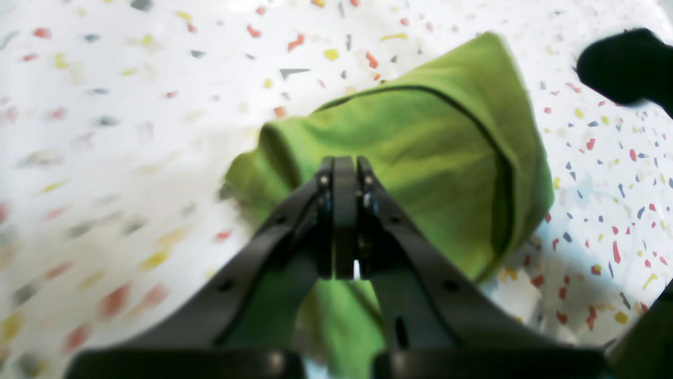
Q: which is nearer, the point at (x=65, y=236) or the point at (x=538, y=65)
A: The point at (x=65, y=236)
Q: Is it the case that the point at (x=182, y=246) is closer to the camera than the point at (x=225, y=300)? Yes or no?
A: No
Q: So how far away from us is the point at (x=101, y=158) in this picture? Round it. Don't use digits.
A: Seventeen centimetres
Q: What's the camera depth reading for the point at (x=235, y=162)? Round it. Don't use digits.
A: Eighteen centimetres
